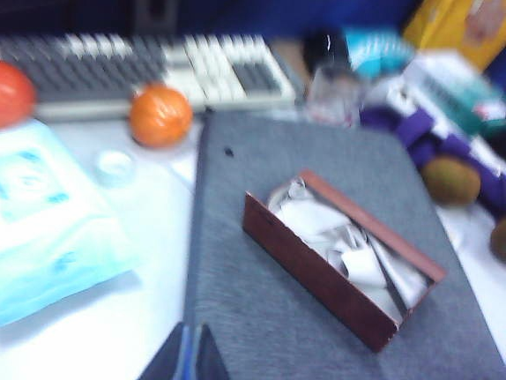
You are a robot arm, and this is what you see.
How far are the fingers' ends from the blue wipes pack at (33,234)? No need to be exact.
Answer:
The separation between the fingertips and the blue wipes pack at (33,234) measures 28 cm.
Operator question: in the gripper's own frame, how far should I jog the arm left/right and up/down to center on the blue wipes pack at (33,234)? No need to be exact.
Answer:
Aligning the claw with the blue wipes pack at (33,234) in the gripper's frame takes 15 cm left and 13 cm down.
